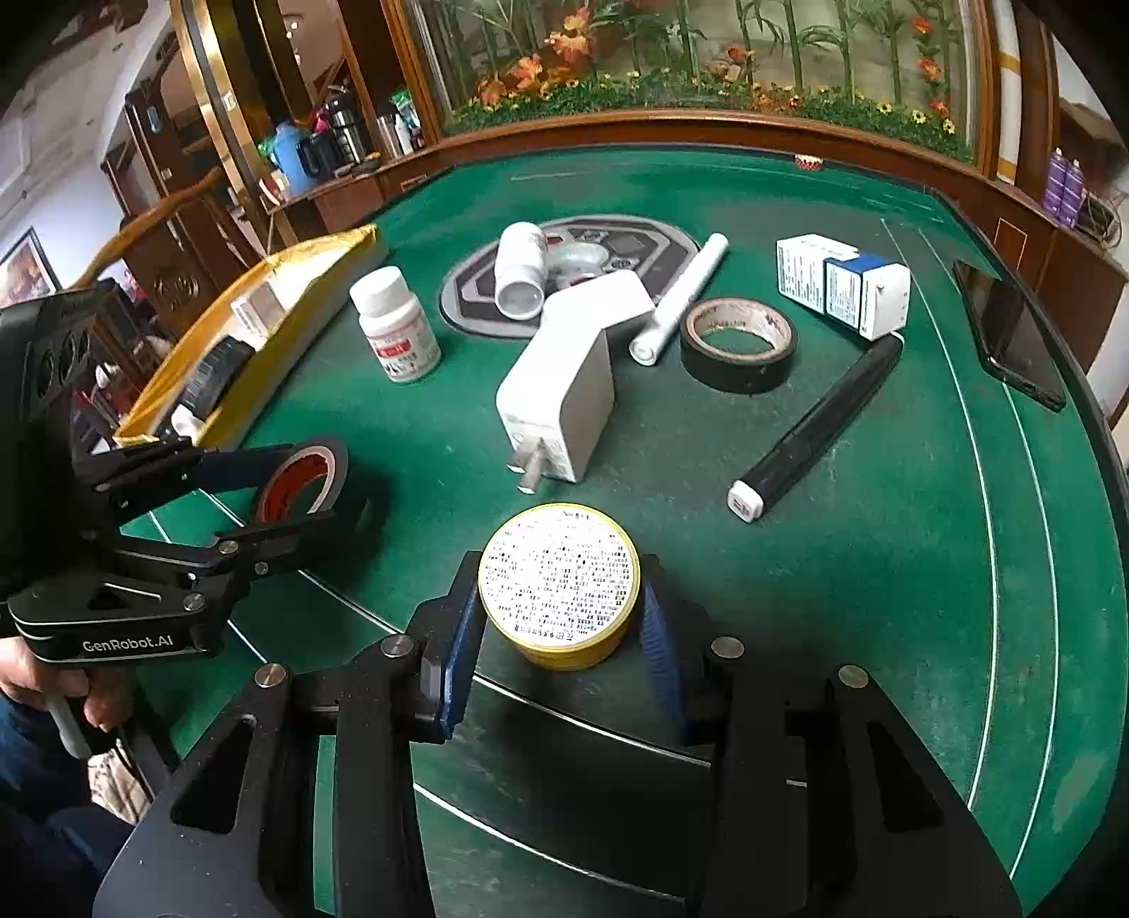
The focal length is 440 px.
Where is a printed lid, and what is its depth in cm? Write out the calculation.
Position in the image: (559, 583)
Endpoints: (506, 638), (619, 525)
Size in the image = sqrt((619 - 506)**2 + (638 - 525)**2) = 160 px
Actual size ~ 3.8 cm
Distance = focal length * actual size / size in the image = 440 * 3.8 / 160 = 10.4 cm
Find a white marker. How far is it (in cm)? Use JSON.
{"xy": [681, 297], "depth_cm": 21.9}
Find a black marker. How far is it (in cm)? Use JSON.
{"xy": [819, 424], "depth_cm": 15.1}
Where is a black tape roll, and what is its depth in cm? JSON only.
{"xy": [738, 343], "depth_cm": 20.6}
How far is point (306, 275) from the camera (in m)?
0.39
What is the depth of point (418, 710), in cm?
6.3
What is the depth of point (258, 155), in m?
1.29
